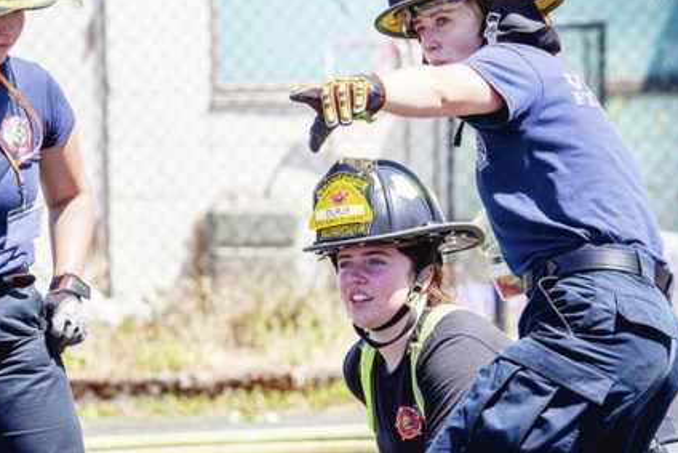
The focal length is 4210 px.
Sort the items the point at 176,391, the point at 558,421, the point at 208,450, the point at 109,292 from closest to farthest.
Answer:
the point at 558,421 < the point at 208,450 < the point at 176,391 < the point at 109,292

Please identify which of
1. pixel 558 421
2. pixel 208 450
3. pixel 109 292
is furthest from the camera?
pixel 109 292

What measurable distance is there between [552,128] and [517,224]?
0.84 ft

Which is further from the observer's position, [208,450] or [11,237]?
[208,450]

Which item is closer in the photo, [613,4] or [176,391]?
[176,391]

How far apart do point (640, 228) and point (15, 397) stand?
5.00 ft

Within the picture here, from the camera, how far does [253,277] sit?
948 inches

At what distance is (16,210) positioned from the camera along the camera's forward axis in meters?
9.34

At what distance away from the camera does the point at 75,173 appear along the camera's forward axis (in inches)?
384

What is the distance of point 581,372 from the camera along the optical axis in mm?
8033

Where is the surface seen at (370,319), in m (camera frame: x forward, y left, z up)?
(8.94, -0.07, -0.20)

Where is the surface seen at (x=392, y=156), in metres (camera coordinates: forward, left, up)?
(25.71, -0.33, 0.43)

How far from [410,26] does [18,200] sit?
3.39 feet

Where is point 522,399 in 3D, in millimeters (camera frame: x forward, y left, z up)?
(7988, -348, -328)

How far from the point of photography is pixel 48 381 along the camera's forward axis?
30.5 feet

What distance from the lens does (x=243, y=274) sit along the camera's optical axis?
961 inches

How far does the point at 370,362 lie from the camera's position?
366 inches

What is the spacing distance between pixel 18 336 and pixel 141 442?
8.41 metres

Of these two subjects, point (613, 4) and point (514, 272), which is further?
point (613, 4)

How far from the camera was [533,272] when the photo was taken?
8.42 m

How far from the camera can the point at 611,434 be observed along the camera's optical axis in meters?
8.27

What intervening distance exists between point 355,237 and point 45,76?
1.06 m

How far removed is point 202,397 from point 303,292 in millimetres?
2032
